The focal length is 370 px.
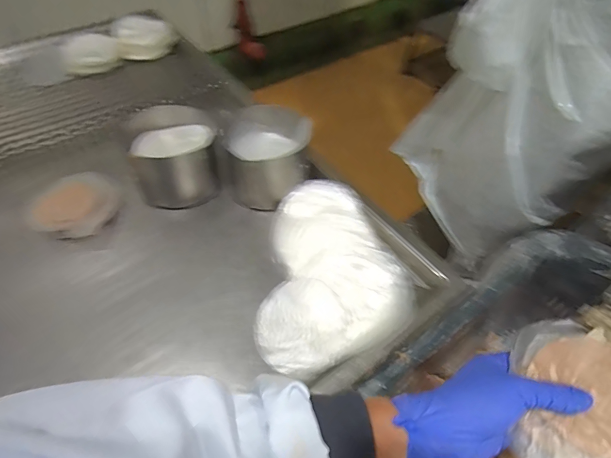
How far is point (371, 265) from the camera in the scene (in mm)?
520

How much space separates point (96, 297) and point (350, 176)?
64.48 inches

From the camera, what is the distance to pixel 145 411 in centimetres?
22.5

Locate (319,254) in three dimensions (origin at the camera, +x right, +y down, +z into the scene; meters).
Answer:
(0.020, 0.037, 0.539)

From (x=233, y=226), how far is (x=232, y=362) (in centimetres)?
21.6

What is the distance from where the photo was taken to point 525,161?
0.731 m

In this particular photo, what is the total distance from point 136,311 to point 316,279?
25.5 centimetres

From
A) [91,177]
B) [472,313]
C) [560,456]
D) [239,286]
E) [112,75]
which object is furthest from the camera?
[112,75]

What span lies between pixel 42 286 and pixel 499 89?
0.859 metres

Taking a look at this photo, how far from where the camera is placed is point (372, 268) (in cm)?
51.7

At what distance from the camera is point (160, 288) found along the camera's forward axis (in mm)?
535

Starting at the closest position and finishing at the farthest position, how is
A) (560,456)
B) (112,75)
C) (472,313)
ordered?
(560,456)
(472,313)
(112,75)

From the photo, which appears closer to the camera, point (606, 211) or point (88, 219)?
point (88, 219)

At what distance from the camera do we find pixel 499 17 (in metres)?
0.665

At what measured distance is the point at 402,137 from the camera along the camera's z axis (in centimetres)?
110.7

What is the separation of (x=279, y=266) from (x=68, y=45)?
831 millimetres

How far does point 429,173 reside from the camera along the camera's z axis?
106.9 cm

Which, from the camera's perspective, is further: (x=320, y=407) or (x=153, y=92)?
(x=153, y=92)

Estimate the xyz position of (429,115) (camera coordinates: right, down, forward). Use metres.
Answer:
(0.328, -0.300, 0.997)

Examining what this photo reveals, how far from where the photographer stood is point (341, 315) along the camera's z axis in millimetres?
484

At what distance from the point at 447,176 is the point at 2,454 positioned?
1.006 metres

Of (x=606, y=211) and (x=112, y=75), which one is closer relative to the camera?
(x=606, y=211)

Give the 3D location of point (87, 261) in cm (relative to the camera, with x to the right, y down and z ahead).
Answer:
(-32.3, 4.8, 54.4)
